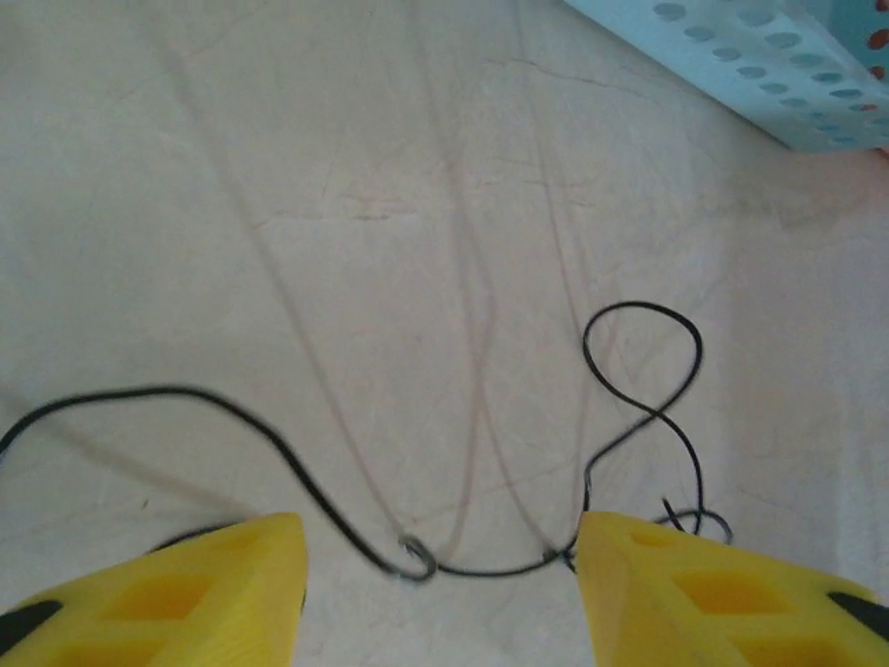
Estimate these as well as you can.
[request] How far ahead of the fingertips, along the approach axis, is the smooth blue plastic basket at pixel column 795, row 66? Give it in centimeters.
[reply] 10.7 cm.
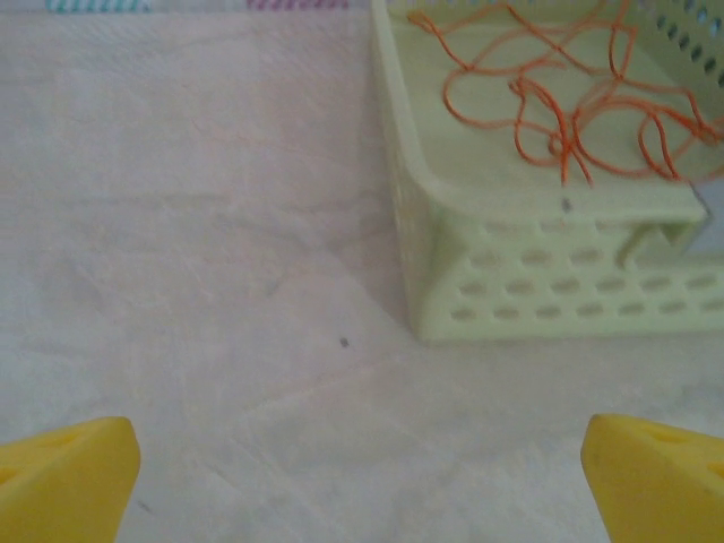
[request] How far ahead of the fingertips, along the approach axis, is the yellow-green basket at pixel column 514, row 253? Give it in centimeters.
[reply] 4.1 cm.
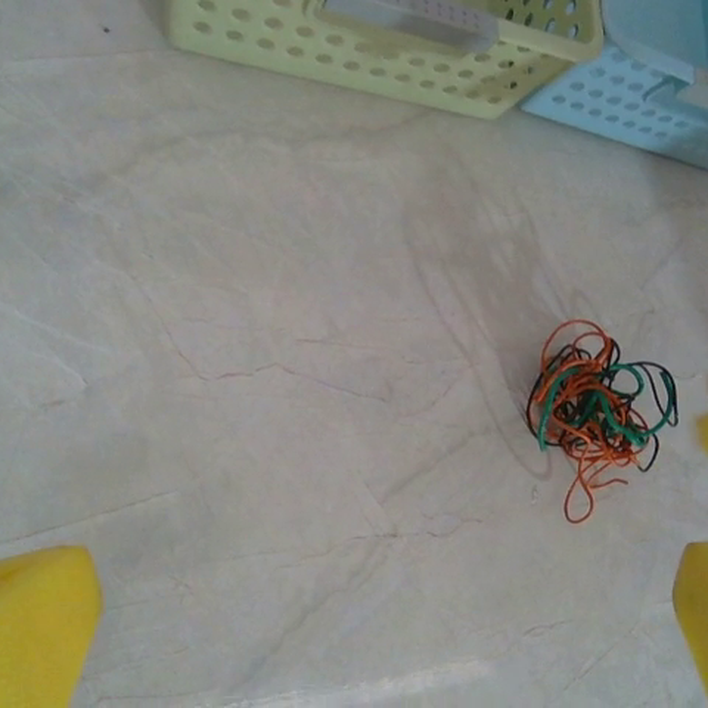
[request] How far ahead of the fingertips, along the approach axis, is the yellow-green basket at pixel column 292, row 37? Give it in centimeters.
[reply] 23.8 cm.
